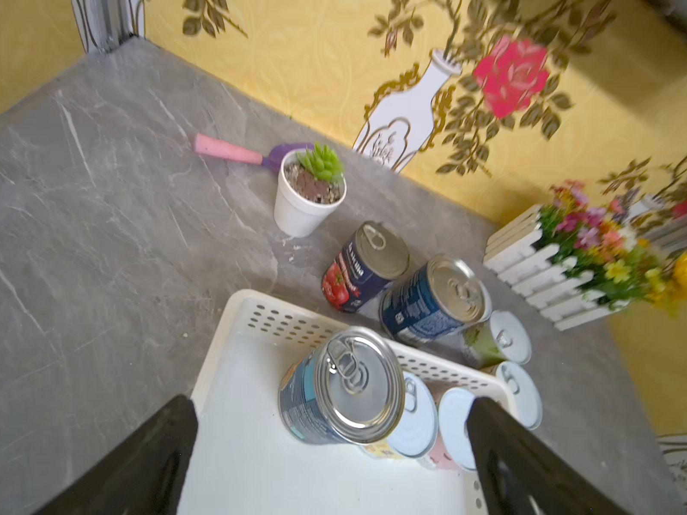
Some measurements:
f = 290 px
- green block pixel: No green block in this image
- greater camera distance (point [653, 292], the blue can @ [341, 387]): point [653, 292]
